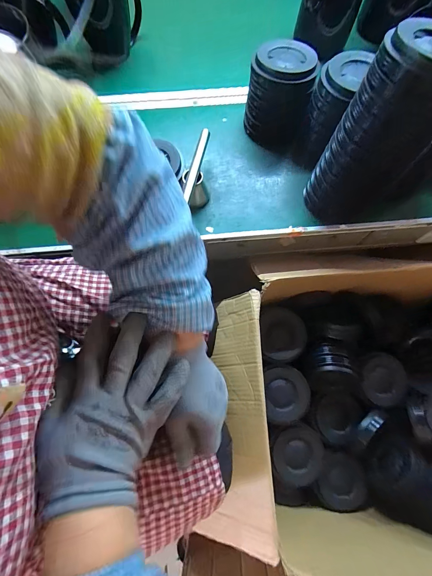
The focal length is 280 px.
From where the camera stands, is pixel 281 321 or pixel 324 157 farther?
pixel 281 321

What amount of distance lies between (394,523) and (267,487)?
1.138 ft

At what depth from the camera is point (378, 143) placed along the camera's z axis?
0.40 meters

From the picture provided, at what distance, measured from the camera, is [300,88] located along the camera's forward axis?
50.3 cm

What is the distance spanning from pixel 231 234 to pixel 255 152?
0.22 meters

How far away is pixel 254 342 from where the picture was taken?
0.49 metres

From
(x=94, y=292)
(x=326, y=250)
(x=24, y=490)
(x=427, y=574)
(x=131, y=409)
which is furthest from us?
(x=326, y=250)

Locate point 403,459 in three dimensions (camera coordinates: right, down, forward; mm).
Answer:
(387, 354, 567)

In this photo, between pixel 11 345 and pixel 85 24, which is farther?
pixel 85 24

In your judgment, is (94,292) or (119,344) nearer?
(119,344)

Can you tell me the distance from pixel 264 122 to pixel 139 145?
467 mm

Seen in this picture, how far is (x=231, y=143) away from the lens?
1.957 ft

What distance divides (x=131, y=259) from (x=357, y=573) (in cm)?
54.3

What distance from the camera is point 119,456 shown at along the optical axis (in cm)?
23.1

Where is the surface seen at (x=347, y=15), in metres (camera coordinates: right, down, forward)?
(0.299, -0.622, 0.627)

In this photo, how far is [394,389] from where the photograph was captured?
0.62 metres

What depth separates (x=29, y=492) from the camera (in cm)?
19.7

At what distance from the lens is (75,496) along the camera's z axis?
20.8 centimetres

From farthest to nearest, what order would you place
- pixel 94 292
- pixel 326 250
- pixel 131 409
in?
pixel 326 250 > pixel 94 292 > pixel 131 409

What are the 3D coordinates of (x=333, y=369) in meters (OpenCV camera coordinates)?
(0.244, 0.168, 0.570)

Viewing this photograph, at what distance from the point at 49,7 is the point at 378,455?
1.15 meters

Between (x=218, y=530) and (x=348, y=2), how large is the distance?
108.9 cm

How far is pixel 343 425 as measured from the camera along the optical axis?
0.62 metres
